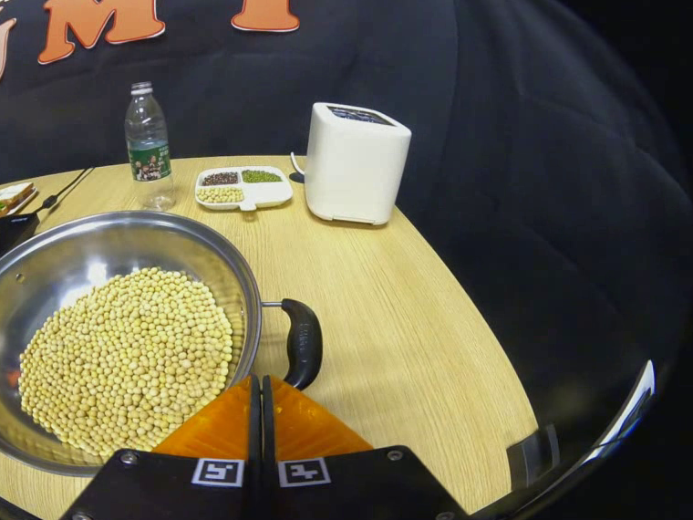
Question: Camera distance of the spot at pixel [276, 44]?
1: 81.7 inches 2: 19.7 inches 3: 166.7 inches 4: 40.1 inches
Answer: 2

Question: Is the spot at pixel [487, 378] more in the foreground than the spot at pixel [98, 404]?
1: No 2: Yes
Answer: 1

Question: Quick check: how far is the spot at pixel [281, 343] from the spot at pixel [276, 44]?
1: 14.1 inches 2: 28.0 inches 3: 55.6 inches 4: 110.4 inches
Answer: 2

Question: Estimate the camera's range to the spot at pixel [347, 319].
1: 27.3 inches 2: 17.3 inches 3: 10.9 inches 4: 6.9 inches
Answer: 3

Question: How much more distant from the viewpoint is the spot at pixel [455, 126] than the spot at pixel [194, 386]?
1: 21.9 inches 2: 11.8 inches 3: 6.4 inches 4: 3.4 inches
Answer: 1

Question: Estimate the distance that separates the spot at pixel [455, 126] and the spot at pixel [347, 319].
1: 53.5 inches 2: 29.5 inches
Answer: 2

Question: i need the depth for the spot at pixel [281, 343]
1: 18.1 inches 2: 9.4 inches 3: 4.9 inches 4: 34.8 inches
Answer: 2

